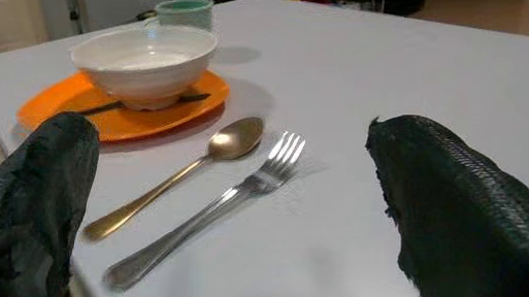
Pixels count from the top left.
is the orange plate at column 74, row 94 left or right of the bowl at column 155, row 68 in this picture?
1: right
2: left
2: left
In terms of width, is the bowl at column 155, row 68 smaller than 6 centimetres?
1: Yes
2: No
2: No
